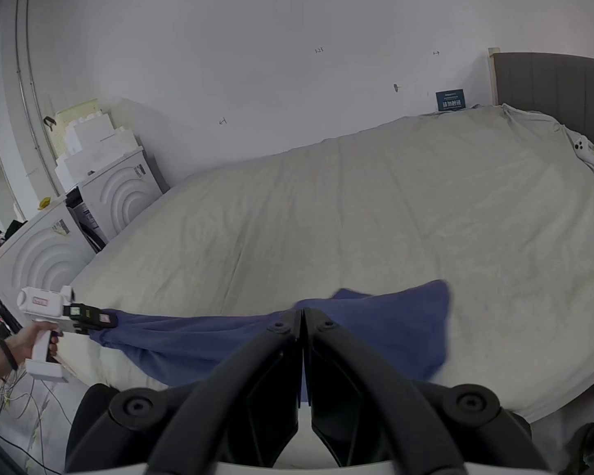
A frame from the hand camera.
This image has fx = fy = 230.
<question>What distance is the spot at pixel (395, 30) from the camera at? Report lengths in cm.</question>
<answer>I'd say 77.1 cm.</answer>
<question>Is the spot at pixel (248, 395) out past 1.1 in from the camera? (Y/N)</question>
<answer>Y</answer>
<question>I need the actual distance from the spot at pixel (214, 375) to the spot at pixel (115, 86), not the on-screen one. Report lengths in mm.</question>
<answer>Roughly 1983 mm in a straight line.</answer>
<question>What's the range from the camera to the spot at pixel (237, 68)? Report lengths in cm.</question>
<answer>The camera is 100.4 cm from the spot at pixel (237, 68).</answer>
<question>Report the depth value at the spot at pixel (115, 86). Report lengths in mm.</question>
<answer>That's 1093 mm.</answer>
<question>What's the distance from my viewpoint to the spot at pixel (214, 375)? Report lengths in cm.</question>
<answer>Maybe 6.1 cm.</answer>
